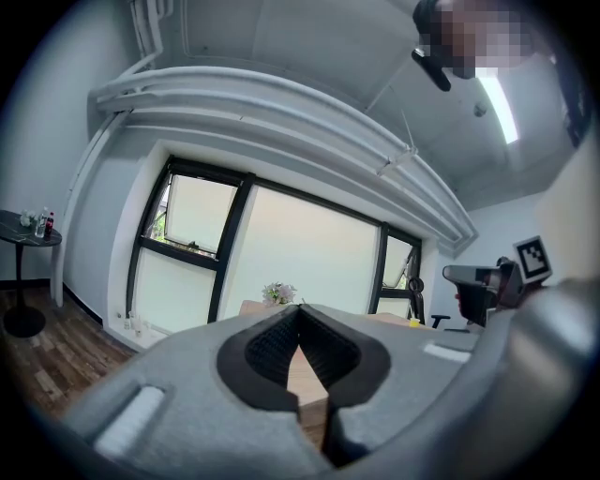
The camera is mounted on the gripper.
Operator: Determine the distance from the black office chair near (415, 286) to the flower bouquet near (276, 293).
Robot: Approximately 53.9 inches.
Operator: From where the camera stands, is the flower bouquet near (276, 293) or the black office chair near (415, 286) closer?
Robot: The flower bouquet, it seems.
